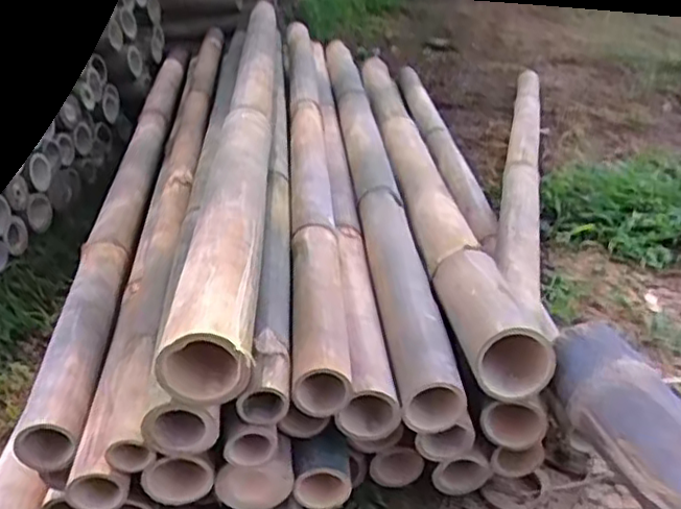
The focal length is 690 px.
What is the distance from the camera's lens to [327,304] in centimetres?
76.0

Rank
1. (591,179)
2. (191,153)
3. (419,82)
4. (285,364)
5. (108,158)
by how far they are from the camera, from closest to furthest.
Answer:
(285,364) < (191,153) < (591,179) < (108,158) < (419,82)

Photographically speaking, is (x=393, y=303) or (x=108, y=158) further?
(x=108, y=158)

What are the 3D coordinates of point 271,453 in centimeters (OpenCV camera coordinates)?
(-6.7, 19.1, 66.5)

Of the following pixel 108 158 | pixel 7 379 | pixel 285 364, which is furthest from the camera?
pixel 108 158

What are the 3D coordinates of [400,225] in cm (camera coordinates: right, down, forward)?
(8.8, -4.2, 101.7)

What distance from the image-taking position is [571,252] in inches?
52.58

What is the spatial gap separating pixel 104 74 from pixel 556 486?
1.482 metres

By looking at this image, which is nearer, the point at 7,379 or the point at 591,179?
the point at 7,379

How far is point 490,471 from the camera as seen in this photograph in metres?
0.817

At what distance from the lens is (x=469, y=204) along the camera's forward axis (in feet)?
4.558

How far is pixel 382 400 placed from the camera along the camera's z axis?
2.278 ft

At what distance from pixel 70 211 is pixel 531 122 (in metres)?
1.122

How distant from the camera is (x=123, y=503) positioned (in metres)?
0.679

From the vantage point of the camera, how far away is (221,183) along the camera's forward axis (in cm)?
85.8

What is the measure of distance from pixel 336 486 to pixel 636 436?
29.7 centimetres

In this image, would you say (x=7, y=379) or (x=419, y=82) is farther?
(x=419, y=82)

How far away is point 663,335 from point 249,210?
71.9cm

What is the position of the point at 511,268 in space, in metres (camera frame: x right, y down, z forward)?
(0.248, 0.020, 1.007)

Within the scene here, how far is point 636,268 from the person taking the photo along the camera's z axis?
1.317 metres

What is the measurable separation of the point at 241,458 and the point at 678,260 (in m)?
0.988

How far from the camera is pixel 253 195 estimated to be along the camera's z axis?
33.28 inches

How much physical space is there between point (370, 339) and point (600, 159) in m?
1.111
